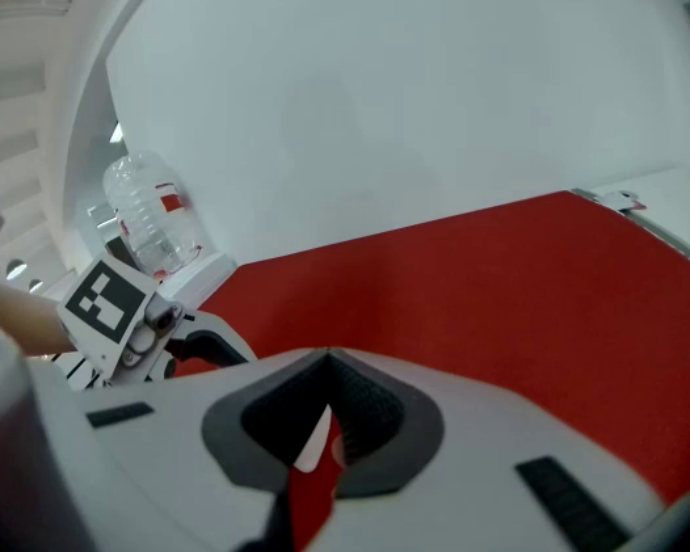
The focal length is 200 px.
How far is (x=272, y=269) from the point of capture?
601mm

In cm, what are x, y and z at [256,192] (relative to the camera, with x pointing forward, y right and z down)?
(54.4, -27.5, -25.9)

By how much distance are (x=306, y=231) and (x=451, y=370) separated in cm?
51.9

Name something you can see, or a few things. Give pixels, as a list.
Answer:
- clear plastic bottle (150, 220)

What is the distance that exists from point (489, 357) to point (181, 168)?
37.94 inches

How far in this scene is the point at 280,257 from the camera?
2.162 feet

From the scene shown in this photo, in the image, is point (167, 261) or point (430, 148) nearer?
point (430, 148)

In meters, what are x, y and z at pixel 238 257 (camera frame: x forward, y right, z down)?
(0.703, -0.415, -0.065)

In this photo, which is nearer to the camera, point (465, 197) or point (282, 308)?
point (282, 308)

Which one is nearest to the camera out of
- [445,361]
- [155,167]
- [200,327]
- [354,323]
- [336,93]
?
[200,327]

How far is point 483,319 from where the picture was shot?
0.795ft

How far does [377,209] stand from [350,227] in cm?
9.3

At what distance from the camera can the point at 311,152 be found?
461mm

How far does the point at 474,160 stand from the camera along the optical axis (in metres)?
0.408

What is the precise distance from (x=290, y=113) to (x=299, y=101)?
0.131ft

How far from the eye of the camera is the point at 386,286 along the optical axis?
14.48 inches

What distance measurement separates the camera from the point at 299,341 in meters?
0.321

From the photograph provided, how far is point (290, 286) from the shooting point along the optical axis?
1.571 ft
